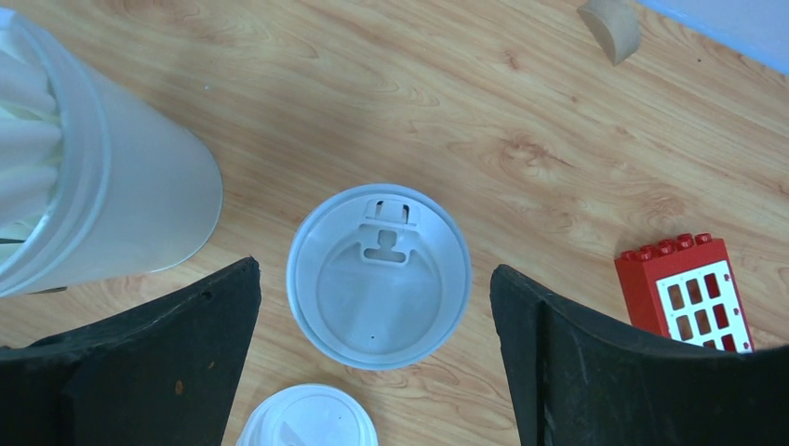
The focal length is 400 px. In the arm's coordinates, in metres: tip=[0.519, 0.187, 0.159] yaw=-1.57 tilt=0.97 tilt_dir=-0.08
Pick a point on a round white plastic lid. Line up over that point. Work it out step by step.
Round white plastic lid: at (311, 415)
Going straight down, the gripper lands at: (369, 266)
Gap right in the picture: about -0.034 m
Gap up in the picture: about -0.105 m
Picture right, in the arm's axes = (cos(yaw), sin(yaw)) = (cos(-1.57), sin(-1.57)) = (0.001, -1.000)
Picture up, in the arm's axes = (-sin(yaw), cos(yaw)) = (1.000, 0.001)
Move = gap right * picture right + gap up * picture up = -0.034 * (0.001, -1.000) + (-0.105) * (1.000, 0.001) = (-0.105, 0.034) m
New position = tip + move = (0.519, 0.187) + (-0.105, 0.034) = (0.414, 0.221) m
Distance to move = sqrt((-0.105)^2 + 0.034^2) = 0.110 m
Lined up before the move (within 0.02 m)? 0.110 >= 0.02, so no
